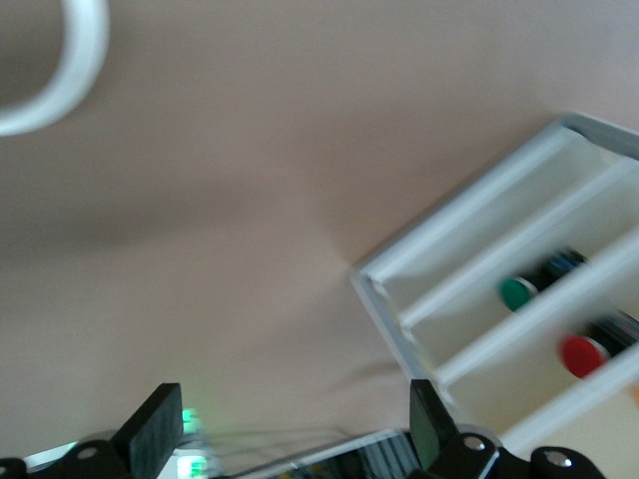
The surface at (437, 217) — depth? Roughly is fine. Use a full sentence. The photo places the surface at (437, 217) at a depth of 40 centimetres.
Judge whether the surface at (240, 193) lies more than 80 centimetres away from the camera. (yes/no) no
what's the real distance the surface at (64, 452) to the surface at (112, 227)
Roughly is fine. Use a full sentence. The distance of the surface at (64, 452) from the surface at (112, 227) is about 34 centimetres.
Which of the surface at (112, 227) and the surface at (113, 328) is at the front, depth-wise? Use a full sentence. Comparing the surface at (112, 227) with the surface at (113, 328), the nearer to the camera is the surface at (112, 227).
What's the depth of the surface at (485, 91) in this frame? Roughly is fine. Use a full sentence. The camera is separated from the surface at (485, 91) by 35 centimetres.
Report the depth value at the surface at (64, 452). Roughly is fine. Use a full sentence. In this image, the depth of the surface at (64, 452) is roughly 47 centimetres.
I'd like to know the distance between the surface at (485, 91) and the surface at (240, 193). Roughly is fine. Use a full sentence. The Euclidean distance from the surface at (485, 91) to the surface at (240, 193) measures 24 centimetres.
